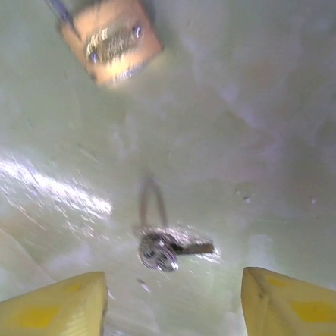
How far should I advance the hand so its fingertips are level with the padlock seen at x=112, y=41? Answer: 4.3 centimetres from the fingertips.
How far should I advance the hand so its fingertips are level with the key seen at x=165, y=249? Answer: 3.8 centimetres from the fingertips.
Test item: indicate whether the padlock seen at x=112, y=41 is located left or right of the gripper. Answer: Left.
